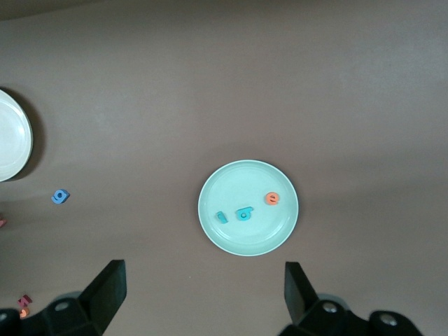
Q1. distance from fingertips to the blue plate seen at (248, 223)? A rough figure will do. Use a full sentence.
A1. Measured from the fingertips, the blue plate seen at (248, 223) is 41 cm away.

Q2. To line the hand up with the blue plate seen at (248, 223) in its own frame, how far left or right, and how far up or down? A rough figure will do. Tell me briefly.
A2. Move 6 cm right and 10 cm down.

